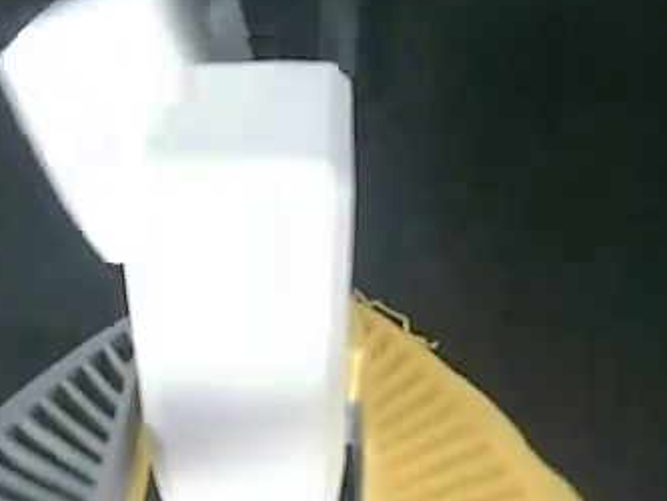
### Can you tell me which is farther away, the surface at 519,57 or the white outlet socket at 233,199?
The surface at 519,57.

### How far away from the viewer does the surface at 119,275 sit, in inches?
8.4 inches.

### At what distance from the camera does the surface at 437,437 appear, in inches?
4.2 inches.

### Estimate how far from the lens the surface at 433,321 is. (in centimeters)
22.3 centimeters.

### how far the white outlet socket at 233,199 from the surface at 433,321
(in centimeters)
13.5 centimeters.

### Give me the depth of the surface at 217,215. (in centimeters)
9.6 centimeters.

